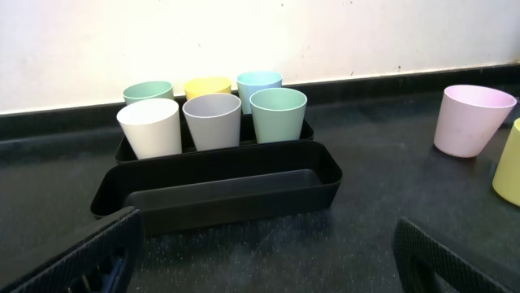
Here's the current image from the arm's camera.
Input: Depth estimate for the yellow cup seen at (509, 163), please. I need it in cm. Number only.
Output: 29.0
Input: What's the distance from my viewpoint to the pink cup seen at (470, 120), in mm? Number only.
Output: 332
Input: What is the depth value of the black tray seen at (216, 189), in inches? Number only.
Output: 13.2
